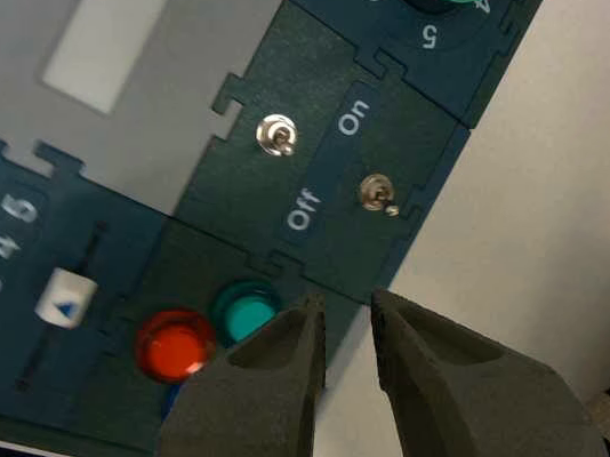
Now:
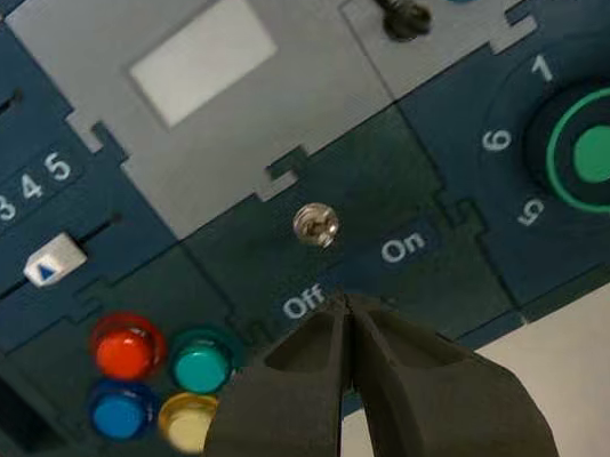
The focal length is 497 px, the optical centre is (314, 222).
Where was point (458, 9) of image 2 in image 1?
out of view
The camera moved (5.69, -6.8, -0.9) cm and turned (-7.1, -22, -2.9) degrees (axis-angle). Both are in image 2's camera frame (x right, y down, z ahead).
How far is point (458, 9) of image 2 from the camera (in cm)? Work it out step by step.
In image 1: out of view, so can't triangulate
Depth by eye ≈ 16.9 cm
